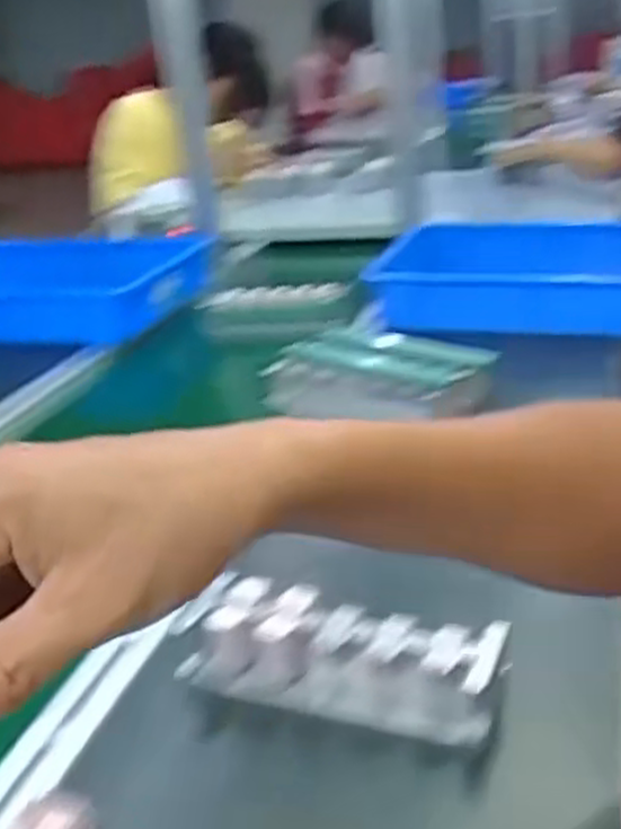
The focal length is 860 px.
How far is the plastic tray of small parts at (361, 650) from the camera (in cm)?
50.2
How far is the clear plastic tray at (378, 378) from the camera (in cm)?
86.5
